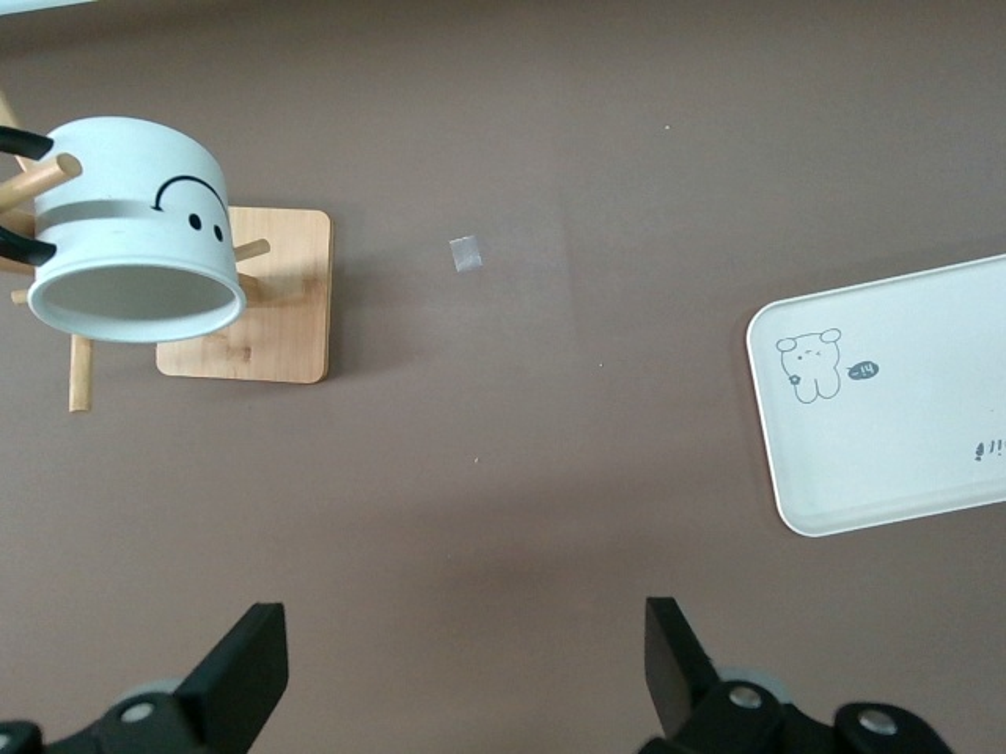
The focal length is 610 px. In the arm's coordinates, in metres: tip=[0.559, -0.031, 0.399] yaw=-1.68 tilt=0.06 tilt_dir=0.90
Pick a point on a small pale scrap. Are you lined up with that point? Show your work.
Small pale scrap: at (462, 247)
Spot straight below the gripper: (518, 425)
Offset right in the image ≈ -0.047 m
Offset up in the image ≈ 0.166 m
Image right, in the arm's axes = (cos(yaw), sin(yaw)) = (cos(-1.68), sin(-1.68)) = (-0.109, -0.994)
Image up, in the arm's axes = (-sin(yaw), cos(yaw)) = (0.994, -0.109)
Move = offset right × image right + offset up × image up = -0.047 × (-0.109, -0.994) + 0.166 × (0.994, -0.109) = (0.170, 0.029) m
Goal = tip + move = (0.559, -0.031) + (0.170, 0.029) = (0.729, -0.002) m
Distance to move = √(0.170² + 0.029²) = 0.172 m
Lined up (within 0.02 m)? 0.172 ≥ 0.02, so no
